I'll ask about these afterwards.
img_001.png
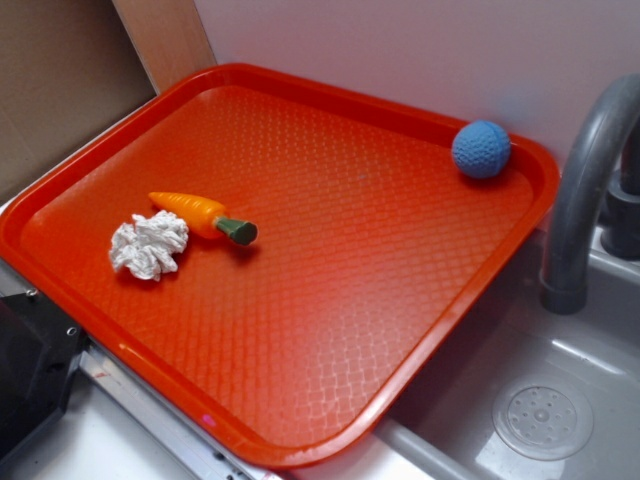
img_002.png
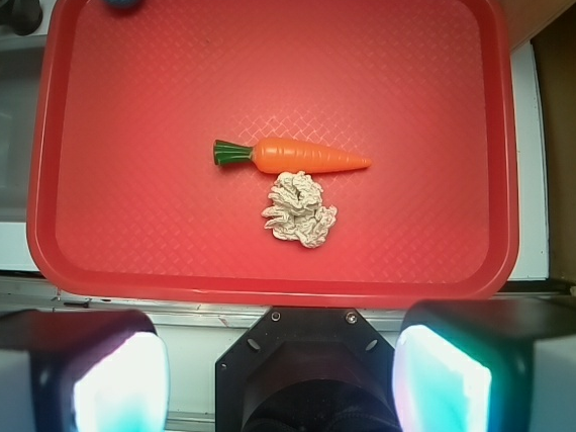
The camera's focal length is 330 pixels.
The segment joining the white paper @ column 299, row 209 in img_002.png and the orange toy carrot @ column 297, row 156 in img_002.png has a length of 2 inches.
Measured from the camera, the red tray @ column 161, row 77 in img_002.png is 11 inches away.
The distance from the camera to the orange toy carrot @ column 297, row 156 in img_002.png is 10 inches.
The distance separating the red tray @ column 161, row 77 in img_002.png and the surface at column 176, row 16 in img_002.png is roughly 2 inches.
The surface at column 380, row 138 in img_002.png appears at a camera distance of 11 inches.
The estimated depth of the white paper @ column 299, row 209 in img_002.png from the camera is 10 inches.
